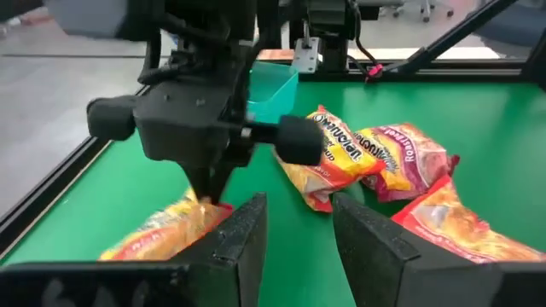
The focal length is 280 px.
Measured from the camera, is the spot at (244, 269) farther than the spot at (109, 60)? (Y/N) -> N
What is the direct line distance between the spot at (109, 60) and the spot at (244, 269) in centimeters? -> roughly 361.0 centimetres
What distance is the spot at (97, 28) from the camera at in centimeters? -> roughly 12.7 centimetres
